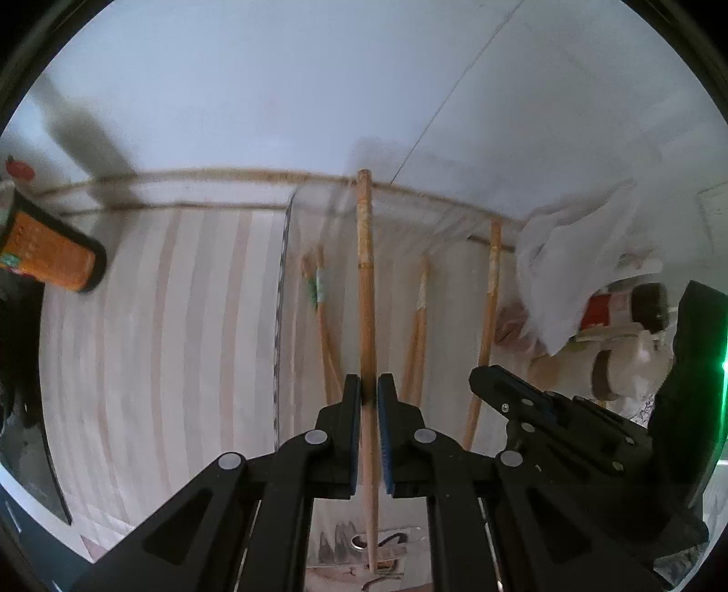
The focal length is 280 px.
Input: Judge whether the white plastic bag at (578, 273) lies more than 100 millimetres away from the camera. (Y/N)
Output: Y
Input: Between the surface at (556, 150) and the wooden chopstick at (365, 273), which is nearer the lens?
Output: wooden chopstick at (365, 273)
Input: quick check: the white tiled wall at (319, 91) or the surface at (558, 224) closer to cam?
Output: white tiled wall at (319, 91)
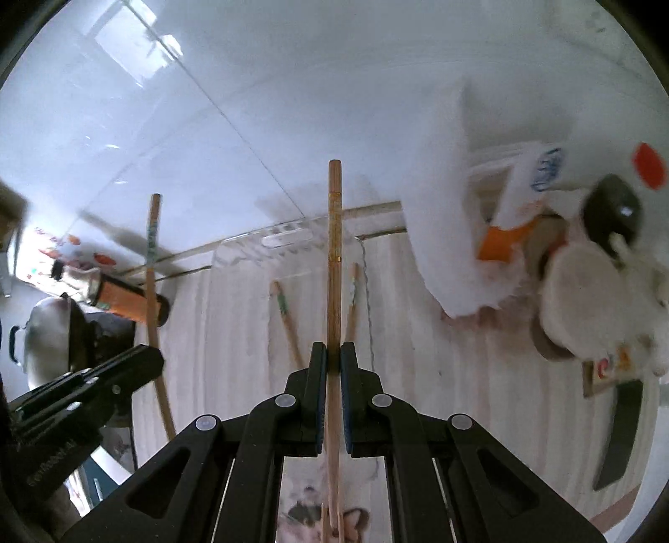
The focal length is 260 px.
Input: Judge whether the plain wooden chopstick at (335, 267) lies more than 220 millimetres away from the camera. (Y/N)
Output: N
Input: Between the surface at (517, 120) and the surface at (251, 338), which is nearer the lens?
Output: surface at (517, 120)
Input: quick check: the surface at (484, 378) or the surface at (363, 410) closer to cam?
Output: surface at (363, 410)
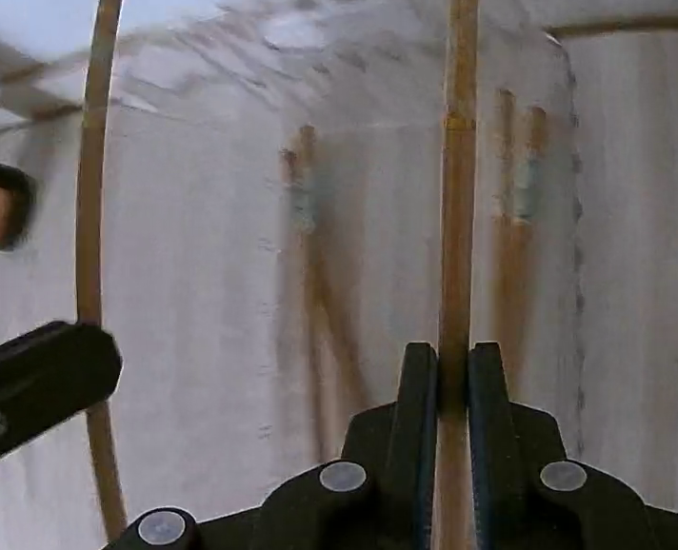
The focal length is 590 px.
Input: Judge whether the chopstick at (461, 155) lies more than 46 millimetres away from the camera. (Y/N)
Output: Y
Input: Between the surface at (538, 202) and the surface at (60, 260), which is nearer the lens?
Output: surface at (538, 202)
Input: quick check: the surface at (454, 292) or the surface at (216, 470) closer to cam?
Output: surface at (454, 292)
